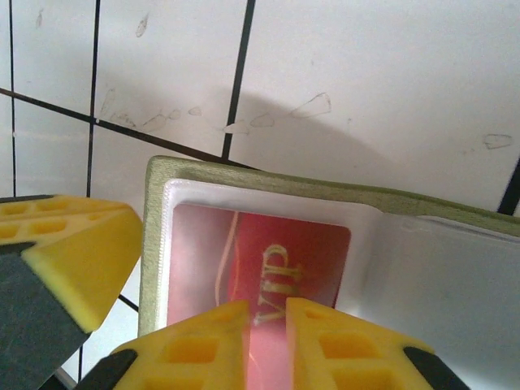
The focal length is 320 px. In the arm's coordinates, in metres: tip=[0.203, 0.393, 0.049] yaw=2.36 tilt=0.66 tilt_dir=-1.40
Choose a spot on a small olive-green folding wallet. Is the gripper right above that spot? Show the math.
Small olive-green folding wallet: pixel (432, 268)
Where the gripper would land: (273, 311)
Gap right in the picture ≈ 0.040 m
Gap up in the picture ≈ 0.012 m
Picture right, in the arm's axes = (cos(yaw), sin(yaw)) = (cos(2.36), sin(2.36)) = (-0.710, 0.704)
Picture up, in the arm's axes = (-sin(yaw), cos(yaw)) = (-0.704, -0.710)
Move = gap right · picture right + gap up · picture up = 0.040 · (-0.710, 0.704) + 0.012 · (-0.704, -0.710) = (-0.037, 0.020) m
Target = tip + move = (0.203, 0.393) + (-0.037, 0.020) = (0.166, 0.413) m
Distance to move = √((-0.037)² + 0.020²) = 0.042 m
Lined up (within 0.02 m)? 0.042 ≥ 0.02, so no
